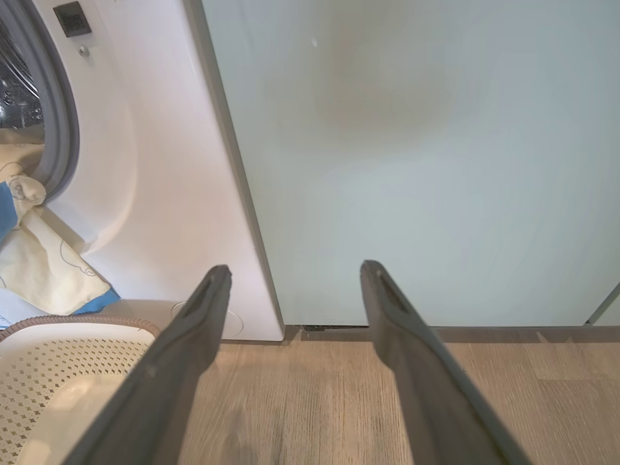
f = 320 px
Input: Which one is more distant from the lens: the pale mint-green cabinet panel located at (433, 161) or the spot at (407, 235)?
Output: The spot at (407, 235).
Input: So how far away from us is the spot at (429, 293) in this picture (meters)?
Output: 0.399 m.
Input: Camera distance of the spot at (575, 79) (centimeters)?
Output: 22.3 cm.
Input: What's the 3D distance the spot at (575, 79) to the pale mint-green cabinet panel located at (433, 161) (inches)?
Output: 4.3 in.
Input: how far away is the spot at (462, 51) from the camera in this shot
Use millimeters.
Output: 215 mm.
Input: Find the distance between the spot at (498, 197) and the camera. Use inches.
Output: 11.7 in.
